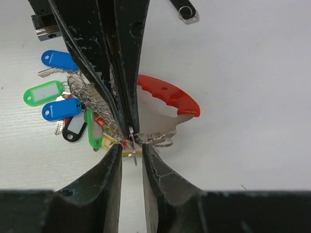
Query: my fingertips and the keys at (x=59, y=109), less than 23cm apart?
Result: Yes
